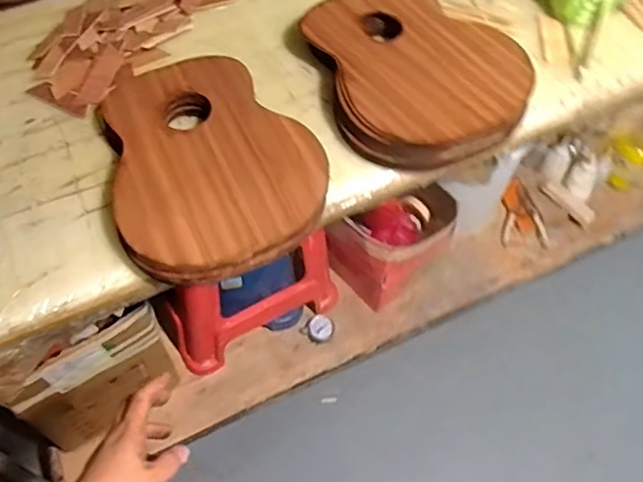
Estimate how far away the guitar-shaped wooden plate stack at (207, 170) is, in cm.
71.4
